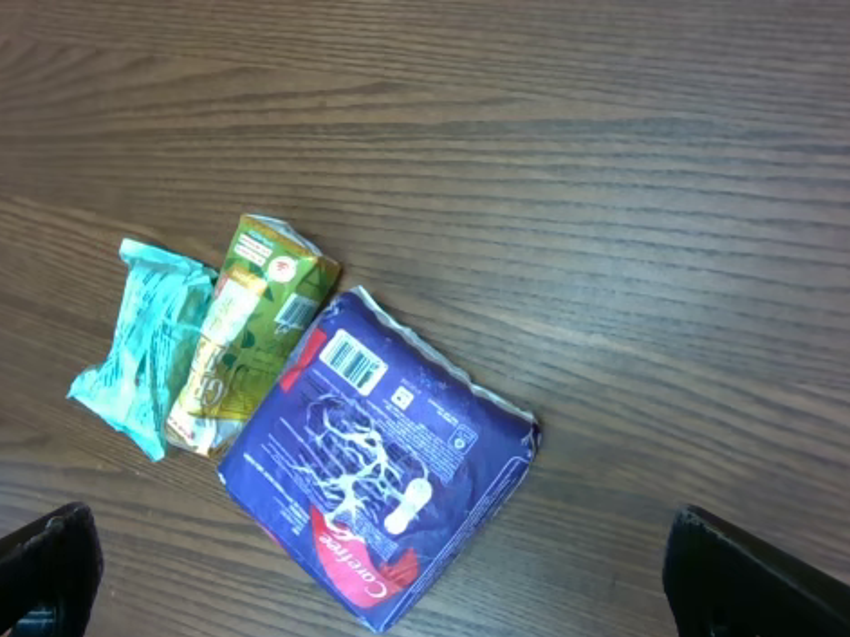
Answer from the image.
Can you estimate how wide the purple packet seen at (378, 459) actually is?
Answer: I'd put it at 12.2cm.
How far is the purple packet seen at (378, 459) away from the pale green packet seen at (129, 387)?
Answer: I get 17.2cm.
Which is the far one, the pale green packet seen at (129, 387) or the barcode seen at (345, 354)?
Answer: The farther one is the pale green packet.
